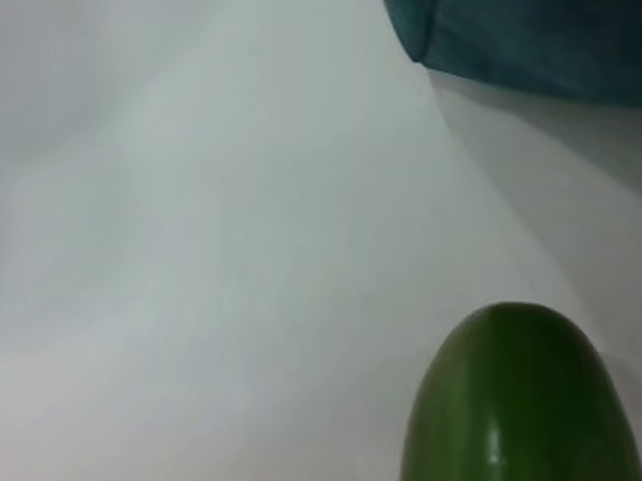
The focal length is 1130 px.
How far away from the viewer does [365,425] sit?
10.30 inches

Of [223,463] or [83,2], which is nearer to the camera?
[223,463]

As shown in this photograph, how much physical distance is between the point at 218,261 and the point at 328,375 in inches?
1.72

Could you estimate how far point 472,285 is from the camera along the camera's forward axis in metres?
0.273

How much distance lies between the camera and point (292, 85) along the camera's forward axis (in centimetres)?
31.3

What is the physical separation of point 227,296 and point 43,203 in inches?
2.43

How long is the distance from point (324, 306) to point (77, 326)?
64mm

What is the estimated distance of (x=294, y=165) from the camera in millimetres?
300

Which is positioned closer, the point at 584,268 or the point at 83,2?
the point at 584,268

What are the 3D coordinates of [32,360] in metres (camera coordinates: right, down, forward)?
(-0.073, 0.030, 0.284)

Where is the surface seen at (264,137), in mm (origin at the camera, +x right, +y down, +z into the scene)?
(-15, -28, 306)

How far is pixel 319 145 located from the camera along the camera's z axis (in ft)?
0.989

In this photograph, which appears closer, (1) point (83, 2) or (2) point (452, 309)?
(2) point (452, 309)

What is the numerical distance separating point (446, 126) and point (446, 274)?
4.3 cm

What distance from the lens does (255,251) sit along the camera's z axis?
288mm

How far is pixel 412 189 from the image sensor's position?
0.948 feet

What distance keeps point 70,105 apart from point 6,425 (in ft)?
0.313

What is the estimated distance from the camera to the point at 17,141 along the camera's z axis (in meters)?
0.318

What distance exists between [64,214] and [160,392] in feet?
0.198

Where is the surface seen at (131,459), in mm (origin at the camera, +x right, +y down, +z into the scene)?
(-45, 52, 268)

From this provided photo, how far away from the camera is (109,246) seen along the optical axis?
29.6 centimetres
